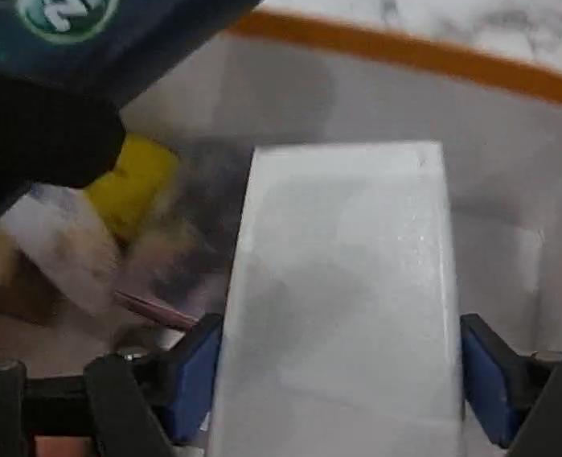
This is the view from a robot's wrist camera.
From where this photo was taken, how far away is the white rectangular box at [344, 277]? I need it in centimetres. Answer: It's roughly 12.5 cm from the lens.
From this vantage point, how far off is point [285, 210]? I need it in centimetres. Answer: Looks like 13.5 cm.
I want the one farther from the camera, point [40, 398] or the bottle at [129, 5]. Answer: I think the bottle at [129, 5].
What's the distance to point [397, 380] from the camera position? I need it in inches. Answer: Estimated at 4.5 in.
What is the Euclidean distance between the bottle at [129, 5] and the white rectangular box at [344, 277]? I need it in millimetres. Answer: I get 73 mm.
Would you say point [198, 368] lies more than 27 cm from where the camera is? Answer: nope
